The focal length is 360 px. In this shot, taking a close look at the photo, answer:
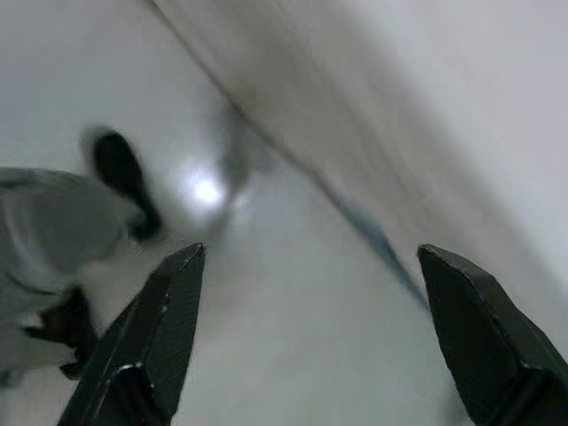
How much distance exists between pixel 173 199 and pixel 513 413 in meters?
0.589

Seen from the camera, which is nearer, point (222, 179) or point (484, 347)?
point (484, 347)

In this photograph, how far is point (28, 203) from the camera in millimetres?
231

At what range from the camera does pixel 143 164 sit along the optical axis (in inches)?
23.58

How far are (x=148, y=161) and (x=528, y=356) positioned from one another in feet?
1.989

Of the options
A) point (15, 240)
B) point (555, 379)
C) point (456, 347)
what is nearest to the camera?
point (555, 379)

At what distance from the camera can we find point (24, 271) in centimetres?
23.3

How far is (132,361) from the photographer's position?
0.222ft

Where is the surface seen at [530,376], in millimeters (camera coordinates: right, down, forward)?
(46, 31, 66)

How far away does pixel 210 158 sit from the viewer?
0.623 metres

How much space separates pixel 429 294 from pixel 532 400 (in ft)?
0.135

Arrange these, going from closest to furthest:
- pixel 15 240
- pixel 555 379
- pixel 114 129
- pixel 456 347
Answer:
pixel 555 379, pixel 456 347, pixel 15 240, pixel 114 129

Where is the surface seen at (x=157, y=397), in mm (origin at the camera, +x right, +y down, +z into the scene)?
(-25, 38, 73)

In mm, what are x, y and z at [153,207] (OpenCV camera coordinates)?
(-210, -2, 602)

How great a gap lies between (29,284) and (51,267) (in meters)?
0.016

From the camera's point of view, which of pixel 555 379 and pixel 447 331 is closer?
pixel 555 379

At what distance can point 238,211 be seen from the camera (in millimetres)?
643

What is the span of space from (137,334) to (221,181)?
567mm

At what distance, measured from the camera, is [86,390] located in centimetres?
6.2

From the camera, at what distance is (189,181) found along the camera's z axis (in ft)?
2.030

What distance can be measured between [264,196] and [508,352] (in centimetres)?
58.3

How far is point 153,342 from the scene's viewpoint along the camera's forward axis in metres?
0.072

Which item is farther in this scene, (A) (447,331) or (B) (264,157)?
(B) (264,157)
